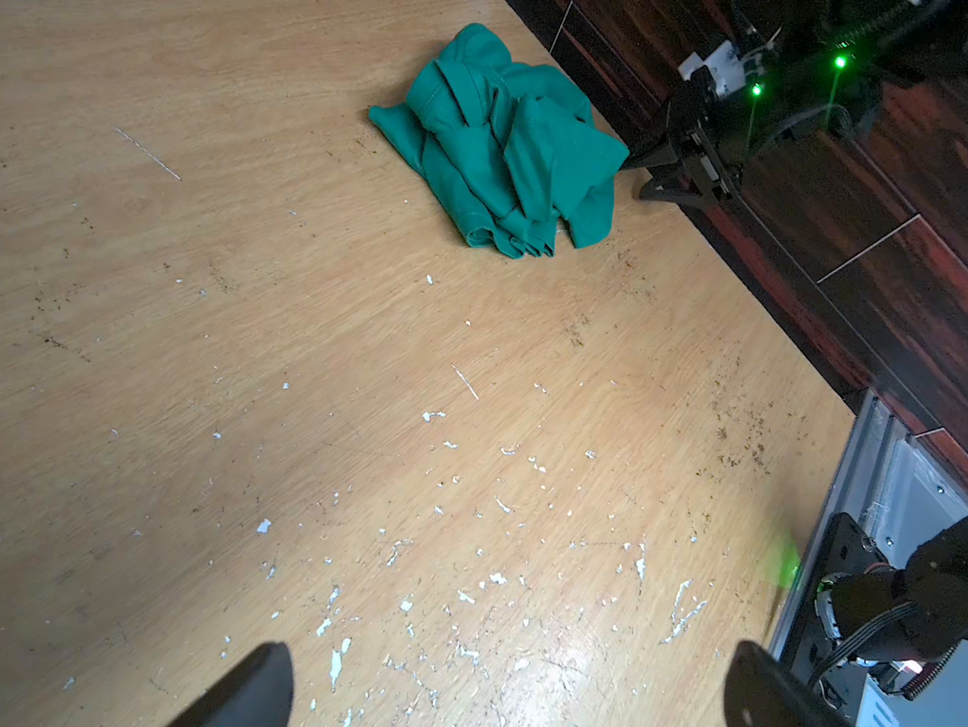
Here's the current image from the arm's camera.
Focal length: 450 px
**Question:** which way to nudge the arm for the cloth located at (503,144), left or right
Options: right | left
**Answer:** right

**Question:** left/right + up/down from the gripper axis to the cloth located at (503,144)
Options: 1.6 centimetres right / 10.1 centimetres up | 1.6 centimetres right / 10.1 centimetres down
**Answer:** 1.6 centimetres right / 10.1 centimetres up

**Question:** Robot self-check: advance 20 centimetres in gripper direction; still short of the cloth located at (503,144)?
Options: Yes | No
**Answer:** Yes

